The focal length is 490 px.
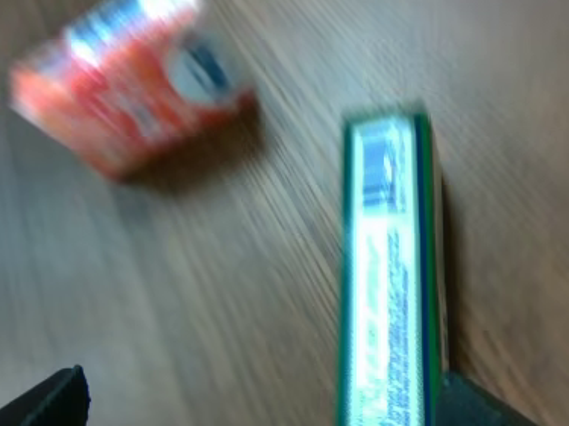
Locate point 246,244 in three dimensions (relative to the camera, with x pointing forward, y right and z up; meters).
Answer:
(0.177, -0.014, -0.011)

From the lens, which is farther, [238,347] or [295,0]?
[295,0]

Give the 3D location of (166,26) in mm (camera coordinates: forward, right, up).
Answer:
(157, -38, 60)

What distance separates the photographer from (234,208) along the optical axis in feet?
0.603

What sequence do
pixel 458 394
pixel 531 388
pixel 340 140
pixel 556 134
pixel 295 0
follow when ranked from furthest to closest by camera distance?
pixel 295 0, pixel 340 140, pixel 556 134, pixel 531 388, pixel 458 394

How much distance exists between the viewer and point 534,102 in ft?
0.540

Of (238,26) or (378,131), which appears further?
(238,26)

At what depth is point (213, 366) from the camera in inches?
6.44

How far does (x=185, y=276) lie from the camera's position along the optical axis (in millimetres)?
179

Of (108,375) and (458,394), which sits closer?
(458,394)

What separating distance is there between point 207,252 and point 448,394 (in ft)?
0.358

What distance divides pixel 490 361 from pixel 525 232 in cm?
4.0

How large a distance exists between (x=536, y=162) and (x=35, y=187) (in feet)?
0.667

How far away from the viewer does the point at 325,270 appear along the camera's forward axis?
6.46 inches

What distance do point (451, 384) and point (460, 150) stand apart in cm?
9.6

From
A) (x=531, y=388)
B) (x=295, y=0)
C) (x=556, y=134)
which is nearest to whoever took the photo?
(x=531, y=388)

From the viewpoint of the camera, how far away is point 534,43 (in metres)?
0.172

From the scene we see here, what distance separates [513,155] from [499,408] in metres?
0.104

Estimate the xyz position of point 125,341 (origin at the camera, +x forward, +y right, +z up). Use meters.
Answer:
(0.177, -0.058, -0.047)

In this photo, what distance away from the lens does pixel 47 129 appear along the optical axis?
6.74 inches

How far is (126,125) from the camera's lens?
0.590ft

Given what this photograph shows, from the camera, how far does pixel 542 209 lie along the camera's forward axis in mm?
151

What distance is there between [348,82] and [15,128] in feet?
0.549
